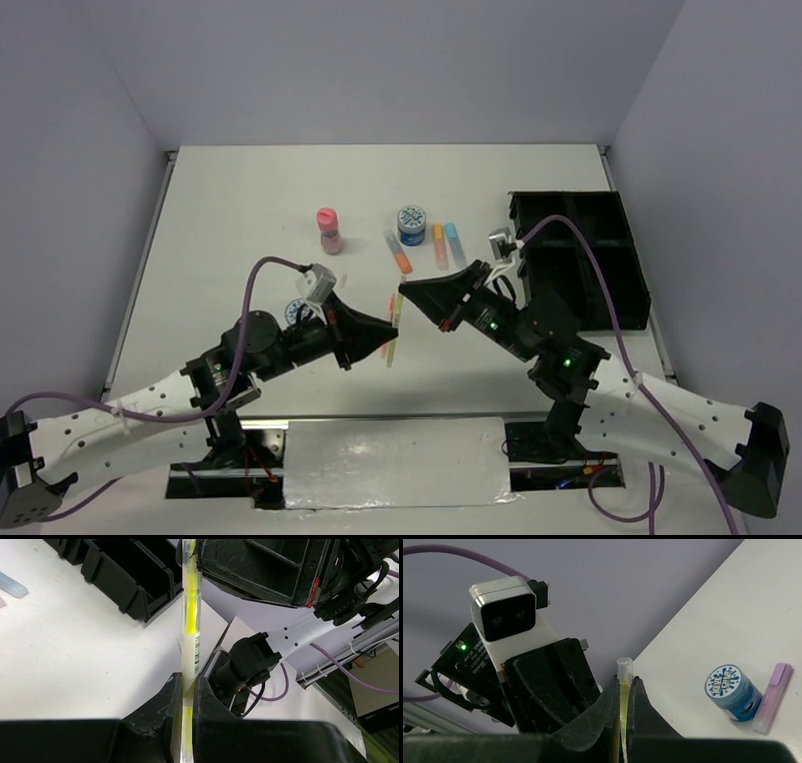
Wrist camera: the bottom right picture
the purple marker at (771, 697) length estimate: 12 cm
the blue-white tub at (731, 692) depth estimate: 40 cm
